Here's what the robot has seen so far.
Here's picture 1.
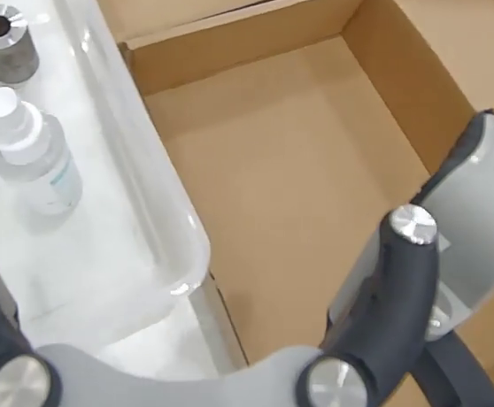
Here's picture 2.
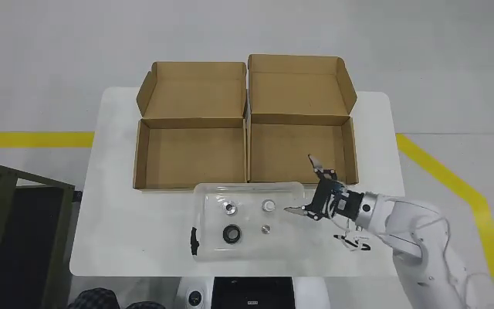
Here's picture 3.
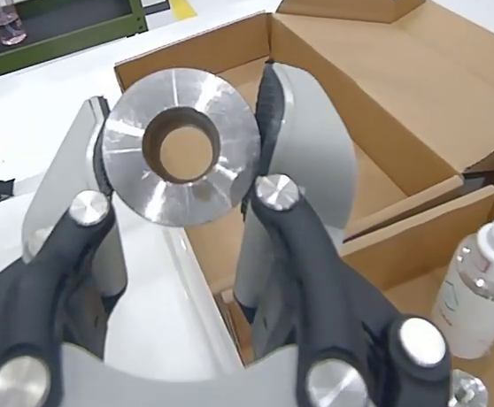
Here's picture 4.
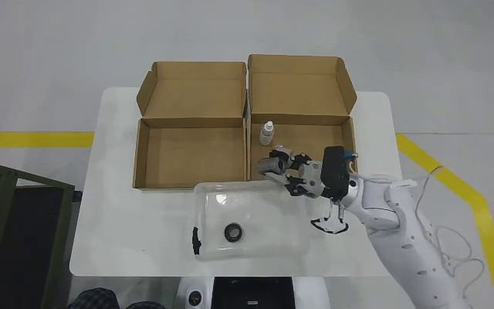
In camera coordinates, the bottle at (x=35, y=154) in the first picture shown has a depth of 0.194 metres.
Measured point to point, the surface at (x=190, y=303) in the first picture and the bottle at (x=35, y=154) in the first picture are 0.154 metres apart.
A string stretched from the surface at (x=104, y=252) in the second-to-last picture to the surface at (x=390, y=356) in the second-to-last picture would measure 0.056 metres.
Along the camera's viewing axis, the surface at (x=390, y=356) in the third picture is 0.078 metres out.
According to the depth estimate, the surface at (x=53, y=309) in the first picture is 0.282 metres from the camera.
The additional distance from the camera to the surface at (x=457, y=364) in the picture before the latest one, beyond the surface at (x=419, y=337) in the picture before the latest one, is 0.242 metres.
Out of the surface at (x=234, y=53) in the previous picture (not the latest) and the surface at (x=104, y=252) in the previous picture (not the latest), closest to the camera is the surface at (x=104, y=252) in the previous picture (not the latest).
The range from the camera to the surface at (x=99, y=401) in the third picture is 0.063 metres.
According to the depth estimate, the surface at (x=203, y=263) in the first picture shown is 0.211 metres from the camera.
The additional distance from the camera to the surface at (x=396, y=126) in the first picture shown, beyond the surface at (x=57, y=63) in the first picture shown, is 0.058 metres.
